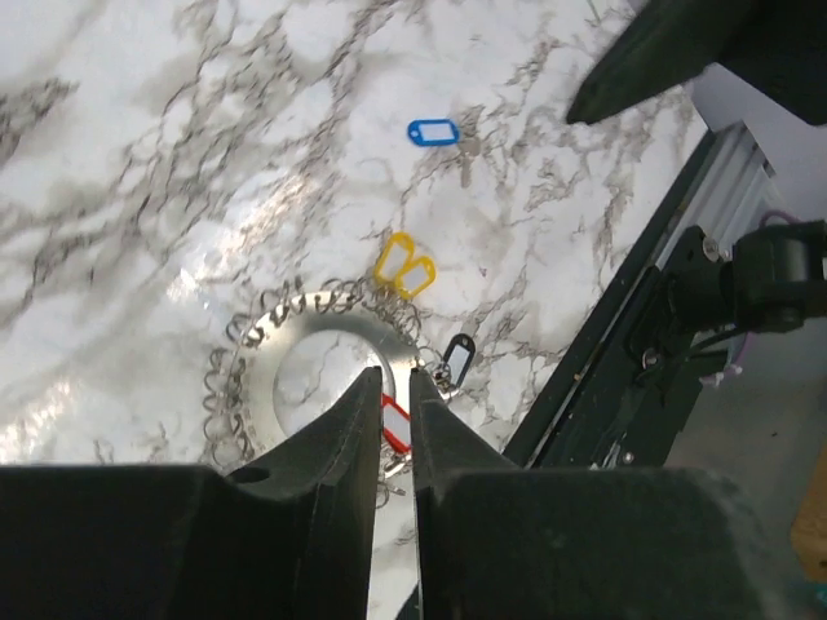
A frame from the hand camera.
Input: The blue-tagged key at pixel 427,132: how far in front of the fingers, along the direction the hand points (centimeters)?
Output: The blue-tagged key at pixel 427,132: 29.8 cm.
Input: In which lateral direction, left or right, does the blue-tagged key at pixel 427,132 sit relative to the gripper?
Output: That's right.
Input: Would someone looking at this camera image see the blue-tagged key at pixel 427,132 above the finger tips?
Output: Yes.
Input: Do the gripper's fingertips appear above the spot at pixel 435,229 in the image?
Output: No.
